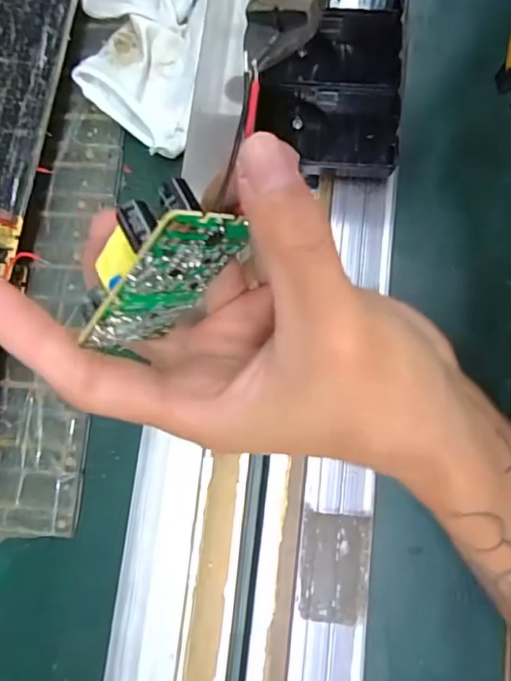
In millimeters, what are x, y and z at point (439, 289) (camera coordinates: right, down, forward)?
(114, -34, 322)

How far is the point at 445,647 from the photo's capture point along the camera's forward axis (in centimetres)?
30.9

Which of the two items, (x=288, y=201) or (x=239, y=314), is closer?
(x=288, y=201)

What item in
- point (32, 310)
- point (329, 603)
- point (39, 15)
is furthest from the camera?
point (39, 15)

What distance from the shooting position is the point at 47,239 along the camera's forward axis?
12.61 inches

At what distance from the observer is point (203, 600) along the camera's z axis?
25.7 centimetres

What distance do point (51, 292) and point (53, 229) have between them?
0.040 meters

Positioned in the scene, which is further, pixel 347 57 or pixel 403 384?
pixel 347 57

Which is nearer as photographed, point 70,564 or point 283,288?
point 283,288

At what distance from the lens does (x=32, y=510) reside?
30.4 cm

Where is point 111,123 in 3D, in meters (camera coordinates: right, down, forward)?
(-0.092, -0.141, 0.324)

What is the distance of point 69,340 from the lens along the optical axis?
166 mm

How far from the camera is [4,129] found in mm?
293

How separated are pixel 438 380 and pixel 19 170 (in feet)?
0.835

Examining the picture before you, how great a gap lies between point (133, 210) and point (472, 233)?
0.244 metres

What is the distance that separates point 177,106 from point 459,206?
0.619 feet

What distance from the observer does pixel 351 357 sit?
150 millimetres

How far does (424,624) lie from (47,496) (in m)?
0.225

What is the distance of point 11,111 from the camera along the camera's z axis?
0.966ft

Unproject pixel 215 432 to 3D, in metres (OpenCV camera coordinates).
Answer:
(-0.013, 0.028, 0.171)

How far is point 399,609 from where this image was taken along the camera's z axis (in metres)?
0.319

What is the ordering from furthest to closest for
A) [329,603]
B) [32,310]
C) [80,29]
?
[80,29]
[329,603]
[32,310]

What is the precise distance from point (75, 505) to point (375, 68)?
28.4 cm
